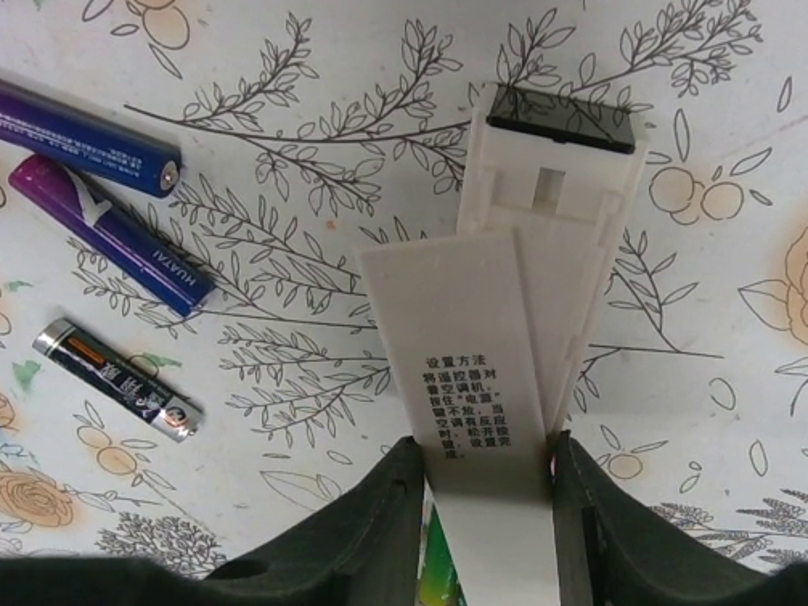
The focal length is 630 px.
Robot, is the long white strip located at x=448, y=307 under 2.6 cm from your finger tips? No.
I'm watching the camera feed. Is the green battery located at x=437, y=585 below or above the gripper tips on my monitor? Below.
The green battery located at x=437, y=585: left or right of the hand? Left.
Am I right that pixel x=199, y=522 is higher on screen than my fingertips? No.
